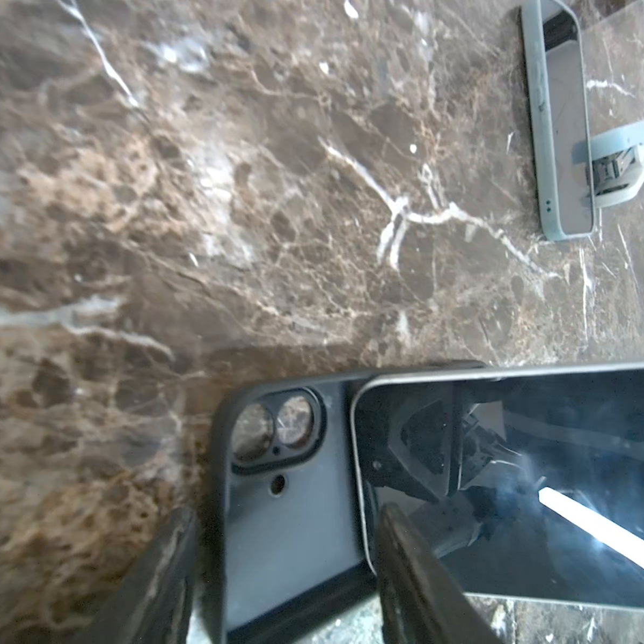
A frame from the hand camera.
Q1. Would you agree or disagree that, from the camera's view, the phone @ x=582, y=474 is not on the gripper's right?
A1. disagree

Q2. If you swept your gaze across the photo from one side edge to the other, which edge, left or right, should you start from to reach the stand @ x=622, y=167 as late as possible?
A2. left

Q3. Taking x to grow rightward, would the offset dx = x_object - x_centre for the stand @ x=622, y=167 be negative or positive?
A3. positive

